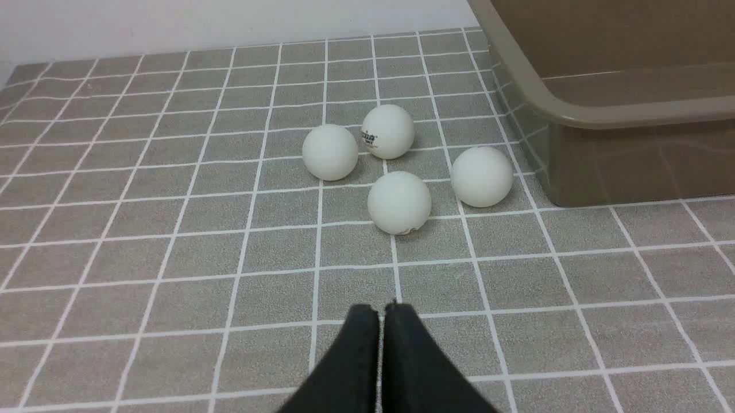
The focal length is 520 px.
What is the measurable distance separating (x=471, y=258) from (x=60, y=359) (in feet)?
0.770

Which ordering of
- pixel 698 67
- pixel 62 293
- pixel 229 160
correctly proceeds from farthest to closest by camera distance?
pixel 698 67
pixel 229 160
pixel 62 293

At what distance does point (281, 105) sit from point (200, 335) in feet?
0.785

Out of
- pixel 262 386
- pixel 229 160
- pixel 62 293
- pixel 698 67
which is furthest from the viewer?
pixel 698 67

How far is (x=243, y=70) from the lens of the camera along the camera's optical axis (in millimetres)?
512

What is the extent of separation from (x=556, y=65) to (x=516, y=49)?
15.0cm

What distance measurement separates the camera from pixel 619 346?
26.6 centimetres

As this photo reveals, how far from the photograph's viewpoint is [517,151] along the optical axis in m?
0.393

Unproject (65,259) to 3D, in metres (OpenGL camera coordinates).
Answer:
(-0.194, -0.030, -0.331)

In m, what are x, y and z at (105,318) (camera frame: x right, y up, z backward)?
(-0.150, -0.060, -0.296)

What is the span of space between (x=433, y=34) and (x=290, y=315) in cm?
37.6

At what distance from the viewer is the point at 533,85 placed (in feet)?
0.958

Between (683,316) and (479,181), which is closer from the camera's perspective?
(683,316)

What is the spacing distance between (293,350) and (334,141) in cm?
14.8

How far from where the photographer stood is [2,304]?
0.306 meters

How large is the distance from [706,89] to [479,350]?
0.331 metres

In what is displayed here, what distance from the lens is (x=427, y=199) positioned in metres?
0.323

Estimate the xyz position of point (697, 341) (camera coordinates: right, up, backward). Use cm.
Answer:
(16.7, -6.6, -26.6)

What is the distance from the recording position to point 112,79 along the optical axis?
511 mm

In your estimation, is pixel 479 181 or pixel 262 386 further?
pixel 479 181

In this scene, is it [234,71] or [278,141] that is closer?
[278,141]

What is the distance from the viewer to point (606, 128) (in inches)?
10.51

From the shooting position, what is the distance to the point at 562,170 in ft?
1.027
